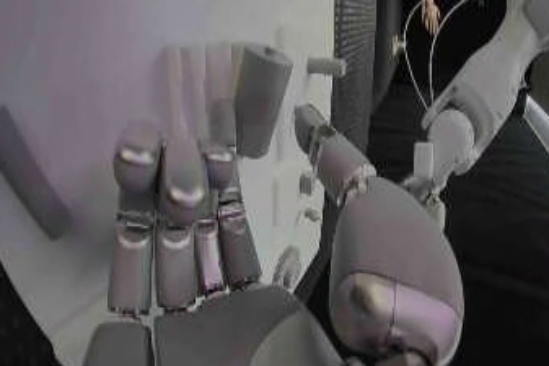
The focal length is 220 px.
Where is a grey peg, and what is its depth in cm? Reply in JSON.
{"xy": [331, 67], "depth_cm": 22.0}
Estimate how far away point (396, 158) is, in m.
1.514
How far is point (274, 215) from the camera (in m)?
0.246
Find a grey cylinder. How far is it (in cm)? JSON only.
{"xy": [263, 78], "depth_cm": 13.2}
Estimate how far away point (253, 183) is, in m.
0.203
